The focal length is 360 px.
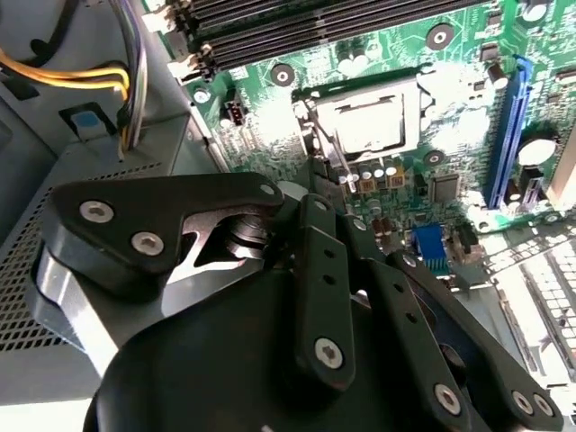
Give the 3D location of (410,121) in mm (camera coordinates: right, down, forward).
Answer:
(67, -50, 192)

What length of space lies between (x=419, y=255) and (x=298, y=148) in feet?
0.415

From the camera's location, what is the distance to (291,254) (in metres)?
0.106

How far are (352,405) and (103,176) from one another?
0.172 metres

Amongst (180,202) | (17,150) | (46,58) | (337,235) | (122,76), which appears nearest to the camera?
(180,202)

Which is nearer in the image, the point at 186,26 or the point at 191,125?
the point at 186,26

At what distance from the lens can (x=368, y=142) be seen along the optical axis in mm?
201

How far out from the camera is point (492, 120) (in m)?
0.198

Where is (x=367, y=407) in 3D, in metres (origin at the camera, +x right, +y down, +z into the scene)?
(0.015, 0.037, 0.068)

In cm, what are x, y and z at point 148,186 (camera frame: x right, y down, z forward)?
(-3.5, -0.7, 9.1)

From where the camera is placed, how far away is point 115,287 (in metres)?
0.072

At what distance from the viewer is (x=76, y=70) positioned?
187 mm

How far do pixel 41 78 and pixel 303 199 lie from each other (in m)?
0.102

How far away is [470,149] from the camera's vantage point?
0.214 m

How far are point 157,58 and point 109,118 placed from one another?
5.2 cm

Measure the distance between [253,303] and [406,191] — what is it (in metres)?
0.190

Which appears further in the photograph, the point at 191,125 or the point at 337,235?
the point at 191,125

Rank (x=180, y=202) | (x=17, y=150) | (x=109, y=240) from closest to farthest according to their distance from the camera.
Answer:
(x=109, y=240)
(x=180, y=202)
(x=17, y=150)

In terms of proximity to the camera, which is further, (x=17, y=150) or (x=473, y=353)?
(x=17, y=150)

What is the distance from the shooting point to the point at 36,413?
120mm

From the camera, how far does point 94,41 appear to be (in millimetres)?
176

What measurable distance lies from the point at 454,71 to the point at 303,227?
0.423 feet

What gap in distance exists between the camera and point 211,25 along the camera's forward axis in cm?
15.4
